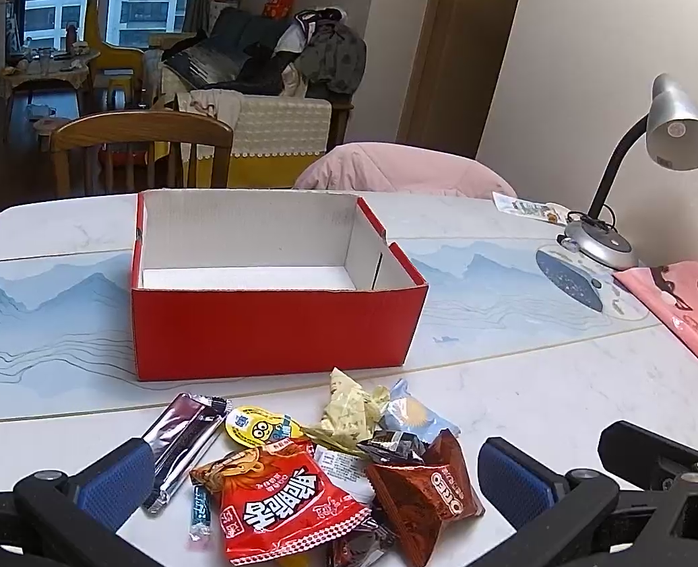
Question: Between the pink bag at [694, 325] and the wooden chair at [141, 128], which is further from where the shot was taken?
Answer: The more distant is the wooden chair.

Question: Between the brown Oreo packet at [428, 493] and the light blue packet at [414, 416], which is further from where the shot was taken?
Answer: The more distant is the light blue packet.

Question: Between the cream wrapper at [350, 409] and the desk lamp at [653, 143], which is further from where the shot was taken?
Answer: The more distant is the desk lamp.

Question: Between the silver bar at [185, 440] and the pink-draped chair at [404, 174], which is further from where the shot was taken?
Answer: The more distant is the pink-draped chair.

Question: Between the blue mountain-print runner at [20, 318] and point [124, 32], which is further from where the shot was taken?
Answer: The more distant is point [124, 32].

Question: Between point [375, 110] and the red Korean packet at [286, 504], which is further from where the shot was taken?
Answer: The more distant is point [375, 110].

